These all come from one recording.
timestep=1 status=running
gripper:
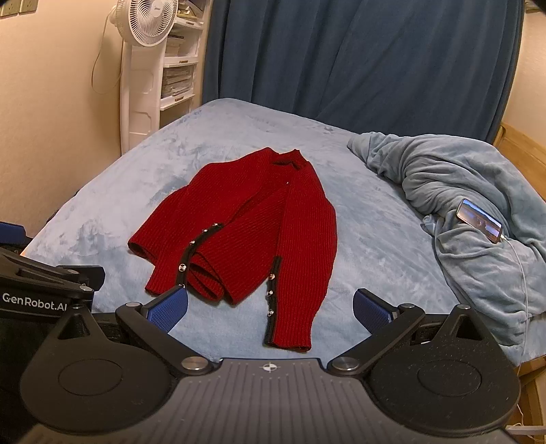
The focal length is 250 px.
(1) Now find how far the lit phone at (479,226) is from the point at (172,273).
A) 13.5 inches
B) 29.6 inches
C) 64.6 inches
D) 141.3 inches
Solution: B
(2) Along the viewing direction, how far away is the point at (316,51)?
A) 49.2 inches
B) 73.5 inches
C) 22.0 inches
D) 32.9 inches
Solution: A
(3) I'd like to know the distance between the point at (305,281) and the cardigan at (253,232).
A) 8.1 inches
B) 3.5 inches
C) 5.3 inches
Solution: C
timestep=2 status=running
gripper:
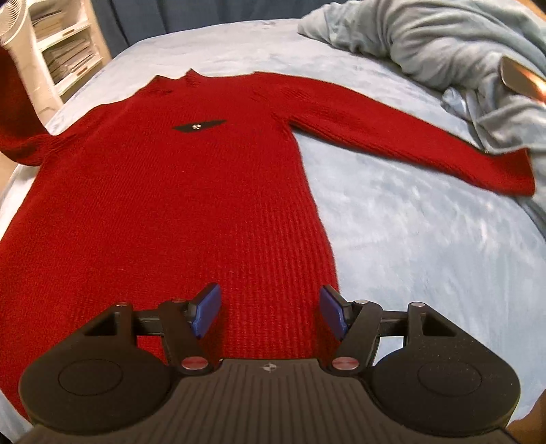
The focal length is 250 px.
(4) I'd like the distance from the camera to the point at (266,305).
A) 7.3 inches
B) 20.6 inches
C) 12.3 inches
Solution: A
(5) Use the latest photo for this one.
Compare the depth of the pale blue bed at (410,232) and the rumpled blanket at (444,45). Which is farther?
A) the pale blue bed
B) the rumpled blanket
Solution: B
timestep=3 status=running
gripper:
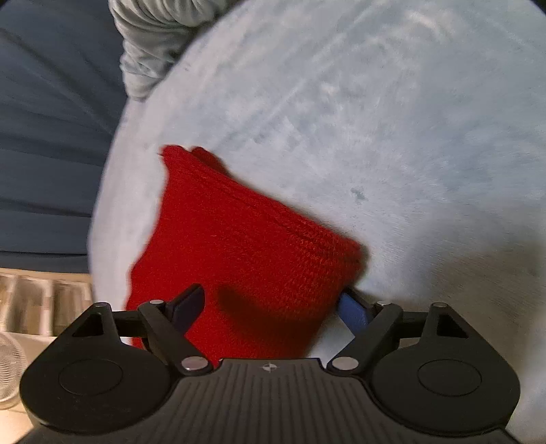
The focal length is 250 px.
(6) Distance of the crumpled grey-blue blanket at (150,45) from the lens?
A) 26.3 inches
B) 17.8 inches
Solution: B
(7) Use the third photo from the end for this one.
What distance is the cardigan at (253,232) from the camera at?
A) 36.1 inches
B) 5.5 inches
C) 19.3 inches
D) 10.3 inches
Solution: C
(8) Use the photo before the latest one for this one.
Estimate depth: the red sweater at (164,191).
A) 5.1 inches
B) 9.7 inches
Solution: B
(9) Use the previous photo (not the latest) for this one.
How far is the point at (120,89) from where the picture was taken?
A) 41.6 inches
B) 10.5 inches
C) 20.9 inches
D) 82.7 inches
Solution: C
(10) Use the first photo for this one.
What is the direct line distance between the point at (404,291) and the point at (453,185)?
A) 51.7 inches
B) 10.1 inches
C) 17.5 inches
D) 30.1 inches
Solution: C
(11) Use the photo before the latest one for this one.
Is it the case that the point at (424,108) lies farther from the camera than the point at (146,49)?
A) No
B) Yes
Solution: A
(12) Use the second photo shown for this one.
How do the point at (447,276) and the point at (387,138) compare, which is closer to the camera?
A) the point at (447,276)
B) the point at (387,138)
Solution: A
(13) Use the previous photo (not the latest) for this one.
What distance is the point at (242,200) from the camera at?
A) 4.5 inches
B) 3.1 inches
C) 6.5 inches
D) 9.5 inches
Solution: D
